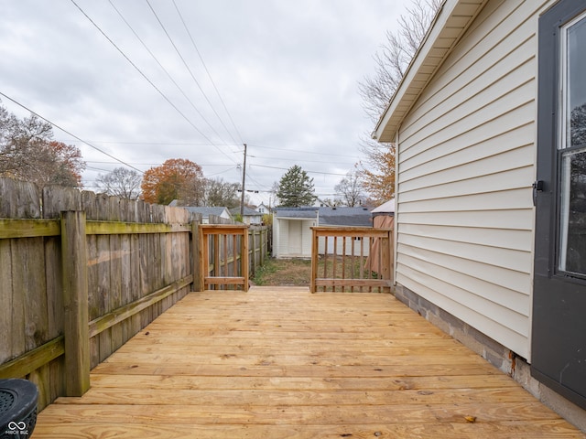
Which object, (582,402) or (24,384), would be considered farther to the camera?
(582,402)

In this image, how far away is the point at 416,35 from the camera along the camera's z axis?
8.23 metres

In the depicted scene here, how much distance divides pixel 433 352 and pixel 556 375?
780mm

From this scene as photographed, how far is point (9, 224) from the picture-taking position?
4.01ft

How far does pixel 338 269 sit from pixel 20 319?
31.2 feet

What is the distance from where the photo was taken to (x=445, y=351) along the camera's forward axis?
2102 millimetres

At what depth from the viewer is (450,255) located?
251 cm

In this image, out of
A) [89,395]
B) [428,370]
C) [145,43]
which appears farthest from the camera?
[145,43]

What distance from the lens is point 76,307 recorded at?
1499 millimetres

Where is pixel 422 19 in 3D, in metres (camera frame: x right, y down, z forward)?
(3.88, -6.00, 8.00)

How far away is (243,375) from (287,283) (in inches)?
229

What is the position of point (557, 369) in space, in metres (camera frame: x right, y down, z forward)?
(1.37, 0.78, 1.39)

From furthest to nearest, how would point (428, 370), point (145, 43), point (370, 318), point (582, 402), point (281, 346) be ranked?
point (145, 43) → point (370, 318) → point (281, 346) → point (428, 370) → point (582, 402)

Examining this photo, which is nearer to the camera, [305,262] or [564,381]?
[564,381]

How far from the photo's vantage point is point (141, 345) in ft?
7.06

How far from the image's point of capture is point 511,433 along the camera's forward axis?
1.26m

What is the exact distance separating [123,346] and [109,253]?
0.76 m

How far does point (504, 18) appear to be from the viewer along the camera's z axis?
193 centimetres

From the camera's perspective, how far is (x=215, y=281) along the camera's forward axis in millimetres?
3842

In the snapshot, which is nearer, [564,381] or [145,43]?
[564,381]

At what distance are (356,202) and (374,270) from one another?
2154cm

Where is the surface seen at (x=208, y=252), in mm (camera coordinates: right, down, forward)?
(-1251, 494, 3941)

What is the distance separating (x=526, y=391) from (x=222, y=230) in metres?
3.39
